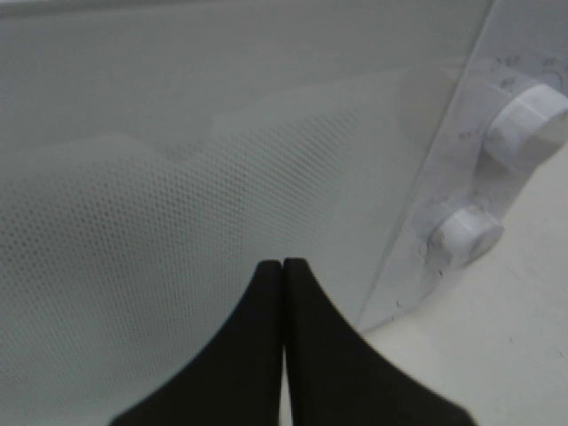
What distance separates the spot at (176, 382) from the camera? Around 2.7 in.
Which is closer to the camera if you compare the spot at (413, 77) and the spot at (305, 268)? The spot at (305, 268).
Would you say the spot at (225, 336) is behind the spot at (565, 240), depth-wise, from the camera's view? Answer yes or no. No.
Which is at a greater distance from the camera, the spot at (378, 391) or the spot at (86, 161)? The spot at (86, 161).
